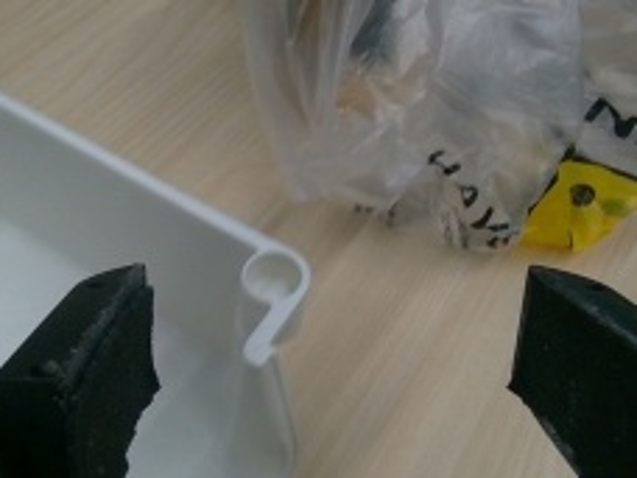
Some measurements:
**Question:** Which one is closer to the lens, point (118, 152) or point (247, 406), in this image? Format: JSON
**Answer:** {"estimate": "point (247, 406)"}

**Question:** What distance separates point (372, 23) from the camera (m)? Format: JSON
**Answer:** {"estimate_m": 0.245}

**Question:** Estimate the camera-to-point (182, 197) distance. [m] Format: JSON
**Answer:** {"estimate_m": 0.183}

